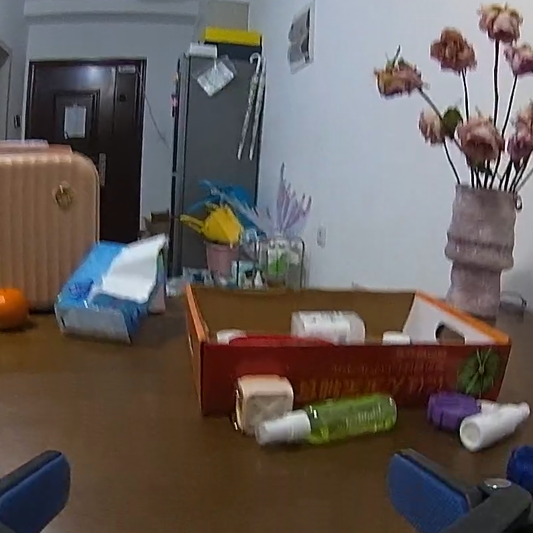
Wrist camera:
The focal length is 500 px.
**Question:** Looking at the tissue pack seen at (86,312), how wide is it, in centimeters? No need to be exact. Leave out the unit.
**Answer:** 13

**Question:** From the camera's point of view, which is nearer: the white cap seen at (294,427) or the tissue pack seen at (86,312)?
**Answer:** white cap

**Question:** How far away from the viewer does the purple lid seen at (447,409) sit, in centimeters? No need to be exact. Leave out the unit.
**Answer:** 43

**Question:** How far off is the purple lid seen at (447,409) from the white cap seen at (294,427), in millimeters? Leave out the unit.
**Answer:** 152

